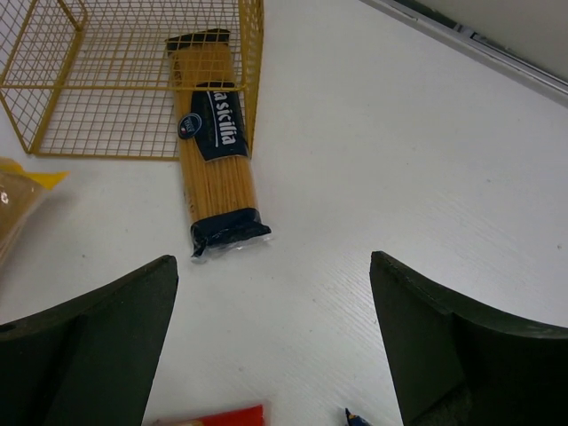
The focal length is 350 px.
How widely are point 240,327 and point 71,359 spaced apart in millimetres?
258

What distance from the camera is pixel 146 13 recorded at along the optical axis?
18.86 inches

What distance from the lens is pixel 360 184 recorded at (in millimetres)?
377

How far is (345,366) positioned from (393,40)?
0.40 m

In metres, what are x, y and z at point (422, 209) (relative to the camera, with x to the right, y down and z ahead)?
(0.141, -0.006, 0.364)

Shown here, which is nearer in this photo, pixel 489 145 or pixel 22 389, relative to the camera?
pixel 22 389

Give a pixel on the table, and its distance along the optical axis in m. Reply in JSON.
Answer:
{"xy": [275, 302], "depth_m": 0.332}

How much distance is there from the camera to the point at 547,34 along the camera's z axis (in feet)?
1.35

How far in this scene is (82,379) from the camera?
80 millimetres

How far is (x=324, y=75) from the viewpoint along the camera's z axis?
0.43 meters

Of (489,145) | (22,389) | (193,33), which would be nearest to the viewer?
(22,389)

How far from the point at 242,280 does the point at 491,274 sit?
241mm

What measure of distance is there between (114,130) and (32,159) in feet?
0.32

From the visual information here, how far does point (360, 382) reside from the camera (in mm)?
304

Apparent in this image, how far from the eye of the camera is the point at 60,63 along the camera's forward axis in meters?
0.45

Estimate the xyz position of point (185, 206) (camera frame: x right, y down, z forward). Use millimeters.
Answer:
(-106, -10, 372)

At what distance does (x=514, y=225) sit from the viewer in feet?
1.16

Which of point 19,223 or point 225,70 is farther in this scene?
point 225,70
